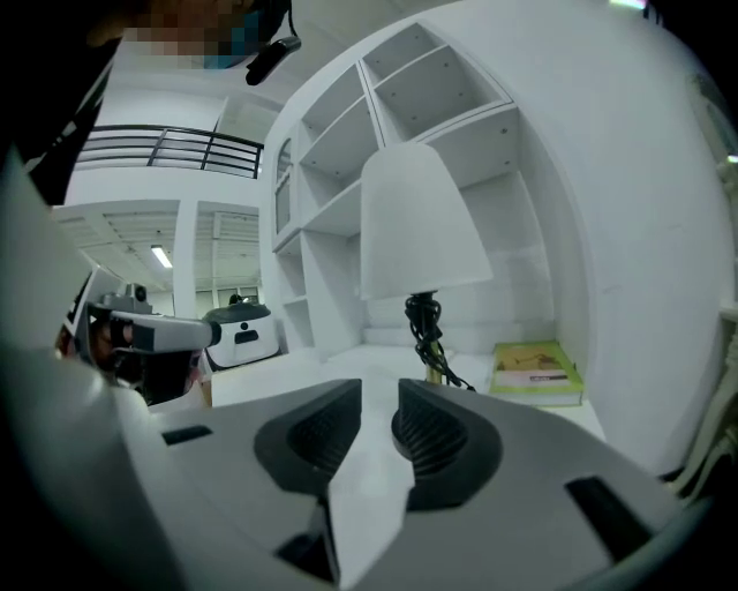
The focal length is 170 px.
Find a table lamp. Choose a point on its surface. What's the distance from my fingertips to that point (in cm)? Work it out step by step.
Where the fingertips would meet: pixel (361, 374), depth ≈ 10.7 cm
Table lamp: pixel (421, 245), depth ≈ 14.1 cm
Forward = object depth − fingertip depth = 14.1 − 10.7 = 3.4 cm
Right of the fingertips ≈ 4.9 cm
Down from the fingertips ≈ -9.3 cm
Total distance = √(forward² + right² + down²) = √(3.4² + 4.9² + (-9.3)²) = 11.0 cm
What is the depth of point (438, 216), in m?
0.142
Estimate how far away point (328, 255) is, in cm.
66.7
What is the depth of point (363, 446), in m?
0.208
